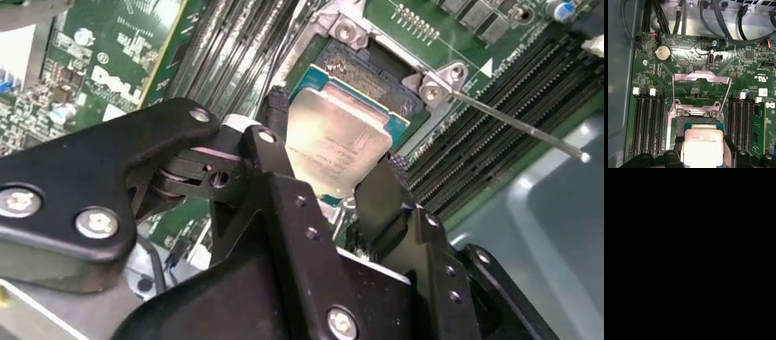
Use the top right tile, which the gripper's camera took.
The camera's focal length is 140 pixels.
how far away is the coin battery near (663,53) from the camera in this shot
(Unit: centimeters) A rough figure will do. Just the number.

19

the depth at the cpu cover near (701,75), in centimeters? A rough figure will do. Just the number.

14

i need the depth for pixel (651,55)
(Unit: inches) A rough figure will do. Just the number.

8

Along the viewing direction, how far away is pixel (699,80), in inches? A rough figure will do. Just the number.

8

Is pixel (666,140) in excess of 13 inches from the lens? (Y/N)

N

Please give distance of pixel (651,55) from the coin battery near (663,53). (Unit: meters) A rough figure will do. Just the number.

0.02

